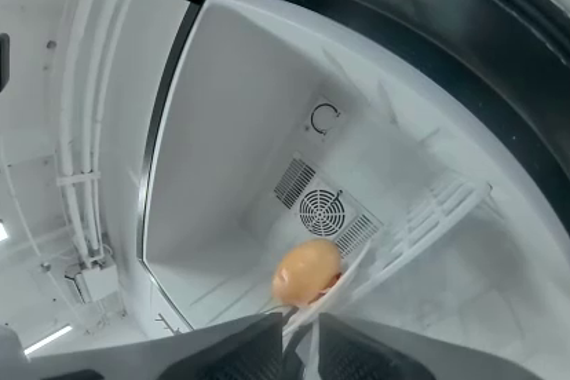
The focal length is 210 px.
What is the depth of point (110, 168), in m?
1.770
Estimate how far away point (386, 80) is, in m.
0.092
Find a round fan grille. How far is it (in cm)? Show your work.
Pixel: (321, 209)
Endpoints: (305, 195), (339, 229)
Size in pixels = √((339 − 305)² + (229 − 195)²) = 48 px
Physical size ≈ 8.2 cm
Distance from the camera = focal length × physical size ÷ size in pixels = 210 × 8.2 ÷ 48 = 35.9 cm
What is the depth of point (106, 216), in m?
2.234
